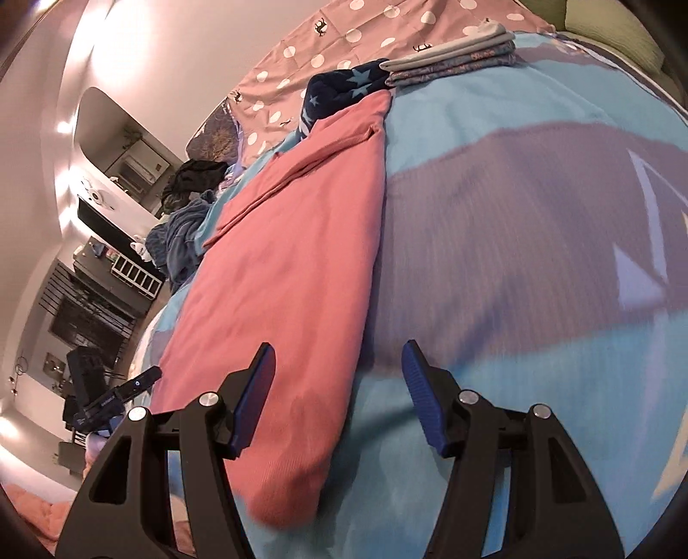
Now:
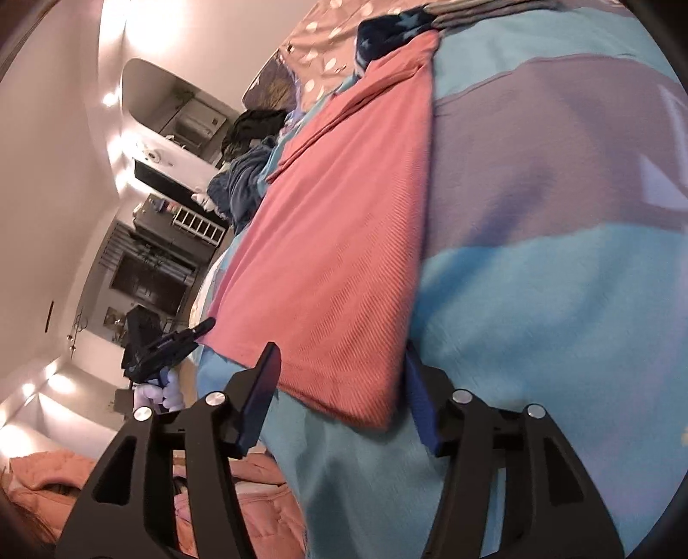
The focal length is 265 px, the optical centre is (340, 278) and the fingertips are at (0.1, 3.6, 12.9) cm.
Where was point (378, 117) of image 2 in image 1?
[324, 190]
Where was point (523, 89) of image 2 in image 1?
[486, 169]
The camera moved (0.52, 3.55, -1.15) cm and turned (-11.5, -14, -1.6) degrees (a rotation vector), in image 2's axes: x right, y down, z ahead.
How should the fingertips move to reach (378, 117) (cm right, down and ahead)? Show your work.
Same point in image 1: (324, 190)
Lens distortion: too large to triangulate
Depth by eye ≈ 24.7 cm
Right of the camera ≈ 4.1 cm
Down from the camera ≈ -17.5 cm
Offset = (right, down, depth) - fingertips = (4.1, -17.5, 24.7) - (0.1, 3.6, 12.9) = (4.0, -21.1, 11.8) cm
Would closing now pinch that exact spot? no
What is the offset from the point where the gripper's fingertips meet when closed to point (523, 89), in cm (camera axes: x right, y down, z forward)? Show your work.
Same point in image 1: (486, 169)
Lens distortion: too large to triangulate
Depth by eye ≈ 11.4 cm
Right of the camera ≈ 12.8 cm
Down from the camera ≈ -13.2 cm
Offset = (right, down, depth) - fingertips = (12.8, -13.2, 11.4) - (0.1, 3.6, 12.9) = (12.7, -16.8, -1.5) cm
Would closing now pinch that exact spot? no
